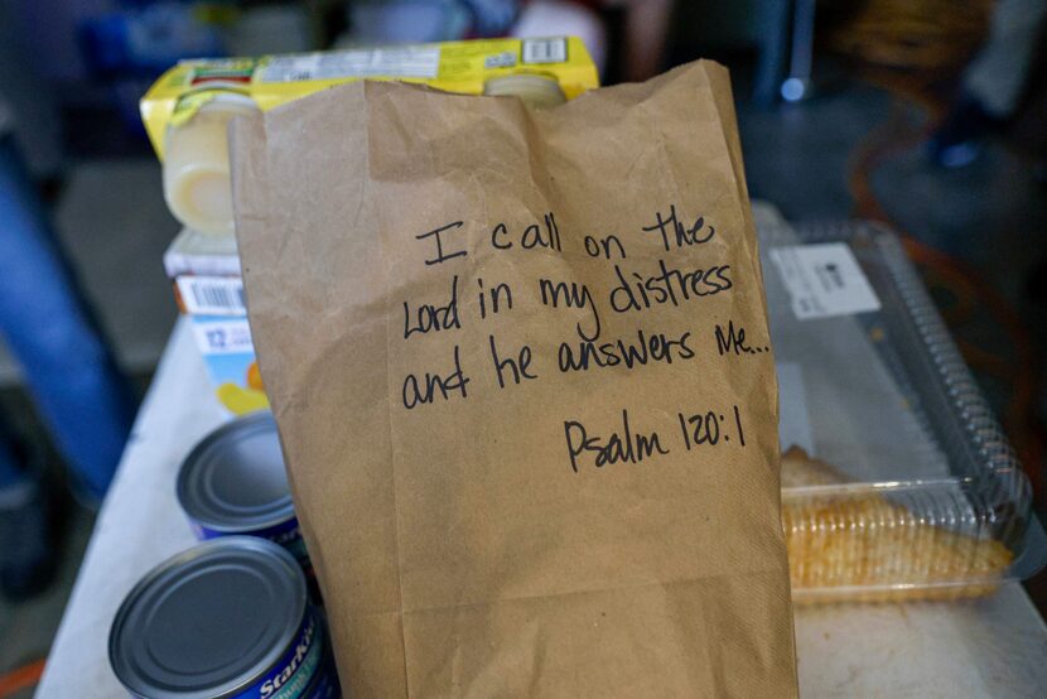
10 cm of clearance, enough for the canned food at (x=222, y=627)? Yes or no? yes
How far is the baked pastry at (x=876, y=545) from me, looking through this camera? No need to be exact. Approximately 50 cm.
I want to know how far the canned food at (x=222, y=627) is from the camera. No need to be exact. It's 44 cm away.
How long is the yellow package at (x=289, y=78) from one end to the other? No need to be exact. close to 22 cm
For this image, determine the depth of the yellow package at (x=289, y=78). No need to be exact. 53 cm or so.
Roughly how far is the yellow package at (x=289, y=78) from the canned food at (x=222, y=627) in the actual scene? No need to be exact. 27 cm
